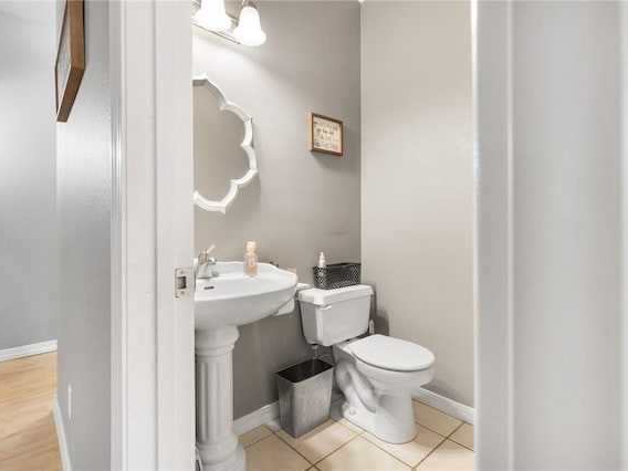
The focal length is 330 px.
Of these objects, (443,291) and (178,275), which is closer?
(178,275)

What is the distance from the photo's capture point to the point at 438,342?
74.1 inches

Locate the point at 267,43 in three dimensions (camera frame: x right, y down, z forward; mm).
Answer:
(-251, -1027, 1769)

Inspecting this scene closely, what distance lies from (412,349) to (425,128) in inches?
48.6

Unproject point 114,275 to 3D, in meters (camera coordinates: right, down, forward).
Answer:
(-0.38, 0.08, 0.63)

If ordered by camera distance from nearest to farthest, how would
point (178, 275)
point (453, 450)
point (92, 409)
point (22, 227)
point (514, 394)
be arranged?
point (514, 394) < point (178, 275) < point (92, 409) < point (453, 450) < point (22, 227)

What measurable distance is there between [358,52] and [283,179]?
113 centimetres

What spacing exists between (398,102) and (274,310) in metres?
1.52

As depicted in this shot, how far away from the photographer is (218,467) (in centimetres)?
127

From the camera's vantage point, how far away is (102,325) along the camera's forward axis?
0.75 m

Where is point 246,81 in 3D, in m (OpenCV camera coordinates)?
(-0.35, -0.79, 1.70)

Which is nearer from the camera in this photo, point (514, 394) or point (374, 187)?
point (514, 394)

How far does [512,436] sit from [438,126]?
1903 mm

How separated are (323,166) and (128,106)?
1488 millimetres

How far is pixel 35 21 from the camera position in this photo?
261cm

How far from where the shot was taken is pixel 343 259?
2139 millimetres

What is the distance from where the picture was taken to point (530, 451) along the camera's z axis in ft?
0.66

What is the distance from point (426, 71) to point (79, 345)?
210cm

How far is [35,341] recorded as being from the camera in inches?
105

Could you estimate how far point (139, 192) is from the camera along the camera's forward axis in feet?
2.03

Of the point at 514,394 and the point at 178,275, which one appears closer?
the point at 514,394

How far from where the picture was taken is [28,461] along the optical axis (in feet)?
4.81

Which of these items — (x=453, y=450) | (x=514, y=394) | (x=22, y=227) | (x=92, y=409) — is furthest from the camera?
(x=22, y=227)
